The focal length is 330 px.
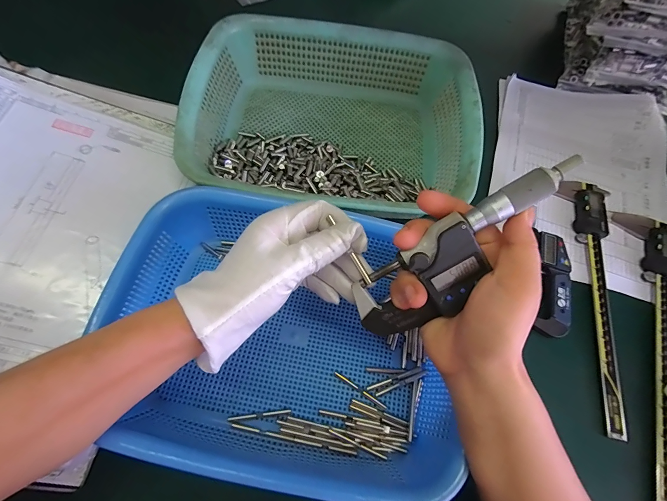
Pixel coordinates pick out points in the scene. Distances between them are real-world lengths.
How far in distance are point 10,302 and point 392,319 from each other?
0.304m

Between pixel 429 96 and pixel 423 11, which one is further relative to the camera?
pixel 423 11

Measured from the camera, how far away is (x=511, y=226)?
0.644 ft

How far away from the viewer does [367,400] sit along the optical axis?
11.52 inches

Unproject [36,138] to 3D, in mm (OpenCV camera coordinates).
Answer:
(-278, -105, 303)

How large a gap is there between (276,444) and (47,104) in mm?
387

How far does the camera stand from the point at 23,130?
302 millimetres

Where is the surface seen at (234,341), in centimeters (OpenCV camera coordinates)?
(-6.0, 5.5, 19.8)

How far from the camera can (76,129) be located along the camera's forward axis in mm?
317

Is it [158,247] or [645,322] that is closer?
[158,247]

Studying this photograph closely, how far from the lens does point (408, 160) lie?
1.307 feet

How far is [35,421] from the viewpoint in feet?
0.558

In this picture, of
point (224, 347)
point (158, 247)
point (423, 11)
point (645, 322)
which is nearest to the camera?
point (224, 347)

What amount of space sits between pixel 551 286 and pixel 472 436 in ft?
0.696

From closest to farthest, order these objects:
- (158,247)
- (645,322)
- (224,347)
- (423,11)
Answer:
(224,347) → (158,247) → (645,322) → (423,11)

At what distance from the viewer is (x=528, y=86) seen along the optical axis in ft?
1.534

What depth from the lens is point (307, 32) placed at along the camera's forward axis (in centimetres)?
37.2

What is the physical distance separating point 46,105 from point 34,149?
2.00 inches

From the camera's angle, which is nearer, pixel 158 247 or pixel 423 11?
pixel 158 247

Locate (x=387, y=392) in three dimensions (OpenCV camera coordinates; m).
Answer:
(0.049, 0.129, 0.297)

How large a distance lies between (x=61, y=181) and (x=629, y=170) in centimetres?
64.8

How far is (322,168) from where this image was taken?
0.365 m

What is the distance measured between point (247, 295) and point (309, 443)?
165 millimetres
